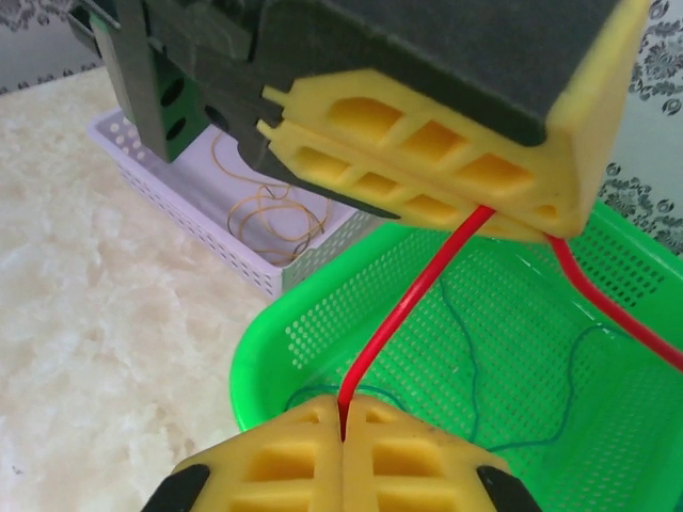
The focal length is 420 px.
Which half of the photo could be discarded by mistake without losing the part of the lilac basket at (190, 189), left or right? right
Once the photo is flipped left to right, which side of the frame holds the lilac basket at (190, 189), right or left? right
